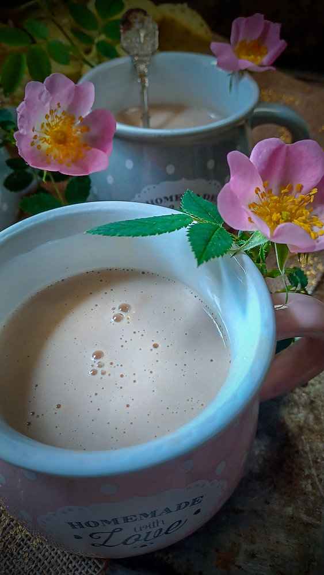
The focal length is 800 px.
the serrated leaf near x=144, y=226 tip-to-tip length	4.1 cm
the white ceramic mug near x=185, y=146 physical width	10.4 cm
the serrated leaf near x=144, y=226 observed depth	31.1 cm
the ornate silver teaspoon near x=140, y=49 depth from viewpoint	43.4 cm
